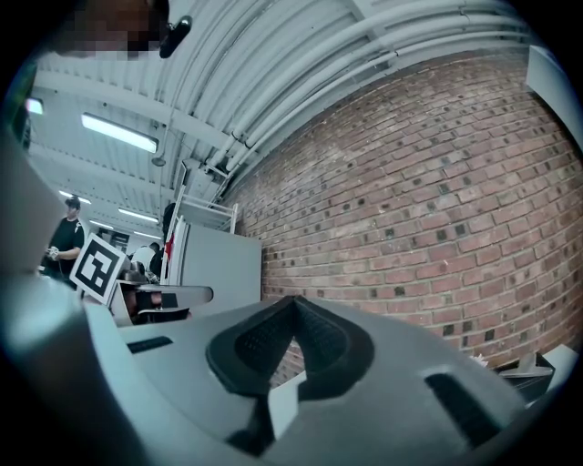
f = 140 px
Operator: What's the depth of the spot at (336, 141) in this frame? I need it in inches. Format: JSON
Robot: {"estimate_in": 31.6}
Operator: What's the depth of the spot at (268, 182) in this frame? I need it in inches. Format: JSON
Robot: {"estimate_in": 49.9}
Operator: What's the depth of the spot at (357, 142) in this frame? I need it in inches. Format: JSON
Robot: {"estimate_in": 27.2}
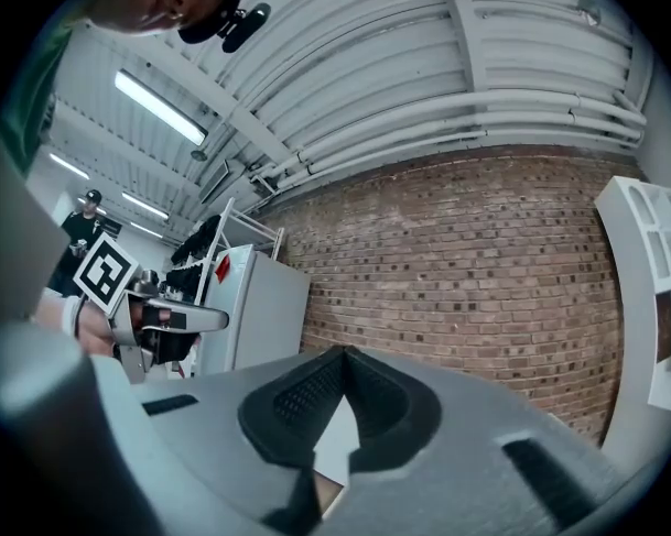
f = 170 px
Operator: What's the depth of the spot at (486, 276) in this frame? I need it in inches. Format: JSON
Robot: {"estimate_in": 27.6}
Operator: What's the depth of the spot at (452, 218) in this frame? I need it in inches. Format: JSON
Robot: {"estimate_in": 35.0}
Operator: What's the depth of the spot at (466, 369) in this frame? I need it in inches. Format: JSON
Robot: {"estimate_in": 24.7}
